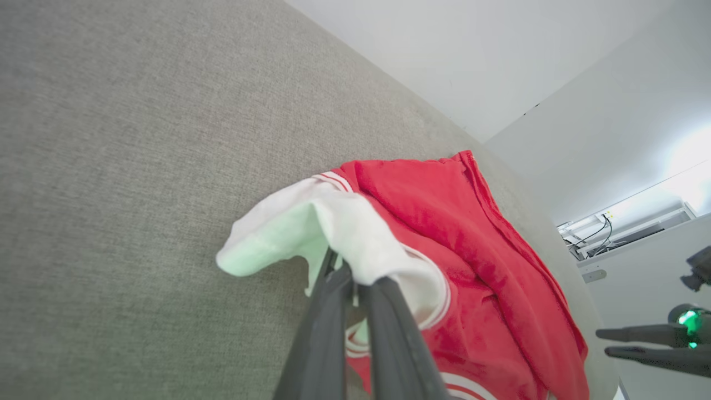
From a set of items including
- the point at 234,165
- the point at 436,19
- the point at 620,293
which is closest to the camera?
the point at 234,165

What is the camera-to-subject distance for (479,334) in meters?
0.226

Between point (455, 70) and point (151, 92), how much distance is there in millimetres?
636

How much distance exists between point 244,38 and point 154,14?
0.216 feet

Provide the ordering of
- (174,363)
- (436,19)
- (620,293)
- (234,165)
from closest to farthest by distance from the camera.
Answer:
(174,363) < (234,165) < (436,19) < (620,293)

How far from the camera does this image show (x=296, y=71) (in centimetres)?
25.2

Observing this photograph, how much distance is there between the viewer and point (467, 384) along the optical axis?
0.201 m

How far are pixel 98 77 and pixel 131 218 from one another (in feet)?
0.288

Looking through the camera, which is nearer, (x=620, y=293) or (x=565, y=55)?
(x=565, y=55)

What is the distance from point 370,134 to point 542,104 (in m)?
0.742

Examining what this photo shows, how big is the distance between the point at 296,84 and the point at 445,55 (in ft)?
1.600

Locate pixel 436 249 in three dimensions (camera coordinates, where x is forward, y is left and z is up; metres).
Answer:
(0.230, -0.070, -0.048)

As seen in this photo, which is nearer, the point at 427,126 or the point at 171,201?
the point at 171,201

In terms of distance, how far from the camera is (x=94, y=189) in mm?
126

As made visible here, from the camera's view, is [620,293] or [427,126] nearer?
[427,126]

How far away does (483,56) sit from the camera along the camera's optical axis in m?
0.612

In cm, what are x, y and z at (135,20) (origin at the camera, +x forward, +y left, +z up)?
(18.2, 15.0, 11.9)

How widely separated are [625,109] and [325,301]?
115.6 cm

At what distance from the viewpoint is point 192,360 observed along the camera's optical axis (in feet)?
0.406

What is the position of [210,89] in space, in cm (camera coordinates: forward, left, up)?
(18.7, 9.8, 7.1)

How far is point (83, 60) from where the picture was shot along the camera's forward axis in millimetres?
148

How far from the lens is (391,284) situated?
0.233 feet

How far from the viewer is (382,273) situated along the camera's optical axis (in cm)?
7.5
